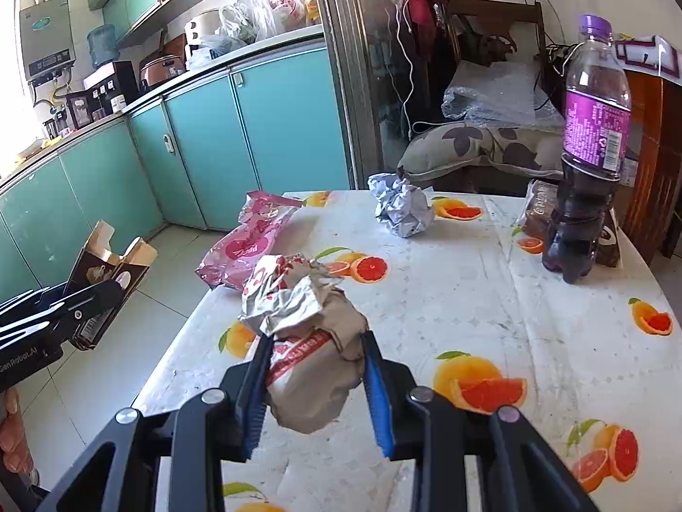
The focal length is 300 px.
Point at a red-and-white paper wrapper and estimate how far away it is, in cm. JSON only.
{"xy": [291, 300], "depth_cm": 11.5}
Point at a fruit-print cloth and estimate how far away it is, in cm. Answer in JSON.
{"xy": [460, 287], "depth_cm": 24.9}
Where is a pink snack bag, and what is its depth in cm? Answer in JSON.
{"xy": [230, 261], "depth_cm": 31.0}
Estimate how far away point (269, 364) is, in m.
0.098
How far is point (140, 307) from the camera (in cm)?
105.7
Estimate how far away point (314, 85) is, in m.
0.728
